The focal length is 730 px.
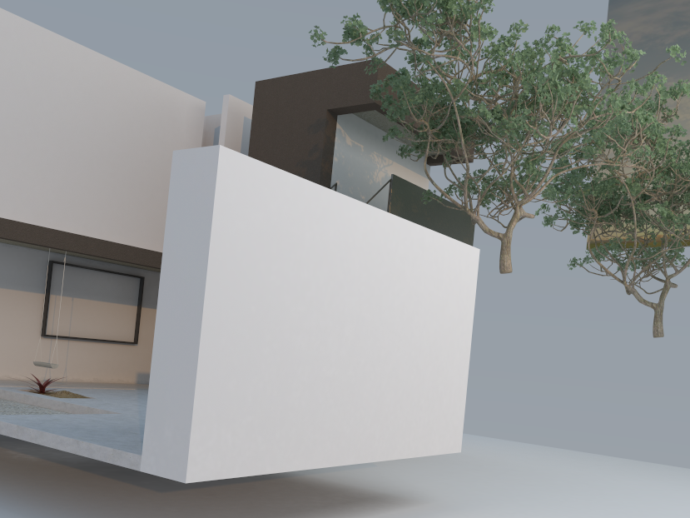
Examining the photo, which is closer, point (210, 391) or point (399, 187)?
point (210, 391)

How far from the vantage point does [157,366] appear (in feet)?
17.3

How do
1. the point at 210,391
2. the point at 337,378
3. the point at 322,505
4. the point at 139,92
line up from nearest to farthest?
the point at 210,391, the point at 337,378, the point at 322,505, the point at 139,92

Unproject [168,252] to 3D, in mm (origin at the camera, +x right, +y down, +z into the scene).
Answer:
(-1284, -42, 5384)

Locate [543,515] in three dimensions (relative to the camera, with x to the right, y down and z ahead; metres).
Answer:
(2.31, 2.97, 8.28)

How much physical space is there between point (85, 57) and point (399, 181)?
5860mm

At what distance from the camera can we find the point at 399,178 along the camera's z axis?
41.4 ft

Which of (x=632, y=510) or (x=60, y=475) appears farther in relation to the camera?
(x=632, y=510)

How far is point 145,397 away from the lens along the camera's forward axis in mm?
10236

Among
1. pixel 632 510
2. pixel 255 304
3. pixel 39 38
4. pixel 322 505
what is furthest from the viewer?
pixel 39 38

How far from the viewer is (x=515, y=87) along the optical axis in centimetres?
946

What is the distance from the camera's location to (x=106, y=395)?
9.90 m

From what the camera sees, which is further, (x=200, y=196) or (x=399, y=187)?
(x=399, y=187)

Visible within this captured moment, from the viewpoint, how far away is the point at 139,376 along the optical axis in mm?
13944

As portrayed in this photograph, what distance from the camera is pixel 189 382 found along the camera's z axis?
5.06 metres

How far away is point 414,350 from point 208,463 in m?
2.91

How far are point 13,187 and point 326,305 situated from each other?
793 cm

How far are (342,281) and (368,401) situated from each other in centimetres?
120

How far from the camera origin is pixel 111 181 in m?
13.5

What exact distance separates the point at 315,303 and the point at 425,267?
72.6 inches

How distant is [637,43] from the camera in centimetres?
2246

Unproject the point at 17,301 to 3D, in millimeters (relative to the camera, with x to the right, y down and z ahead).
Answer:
(-5350, 690, 12008)

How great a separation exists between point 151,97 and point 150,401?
33.4 feet
